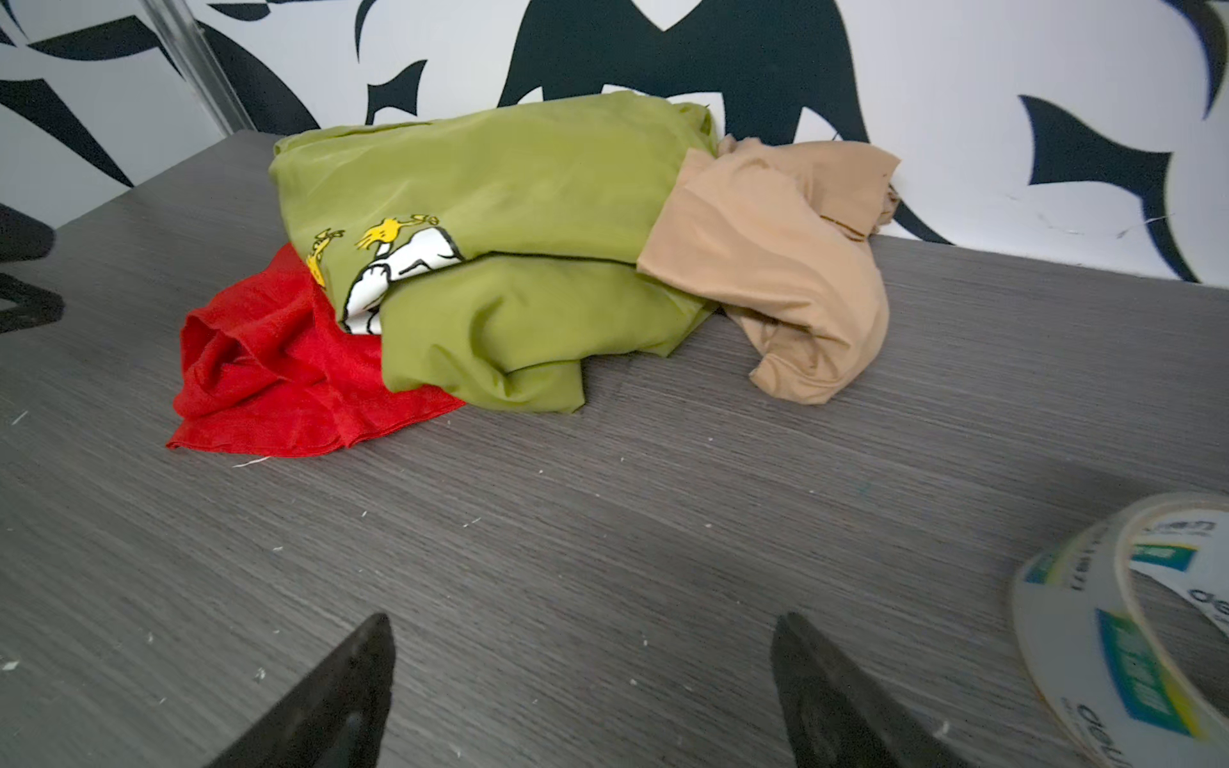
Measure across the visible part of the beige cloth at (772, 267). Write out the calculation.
Real size ≈ 13.5 cm
Opposite edges: (640, 258), (881, 276)
Apparent size = √((881 − 640)² + (276 − 258)²) = 242 px
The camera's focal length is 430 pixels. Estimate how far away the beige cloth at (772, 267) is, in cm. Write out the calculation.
Depth = focal length × real size / apparent size = 430 × 13.5 / 242 = 24.0 cm
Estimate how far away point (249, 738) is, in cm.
6.1
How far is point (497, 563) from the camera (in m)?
0.205
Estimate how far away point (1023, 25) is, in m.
0.268
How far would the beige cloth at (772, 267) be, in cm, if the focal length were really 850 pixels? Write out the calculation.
Depth = focal length × real size / apparent size = 850 × 13.5 / 242 = 47.4 cm
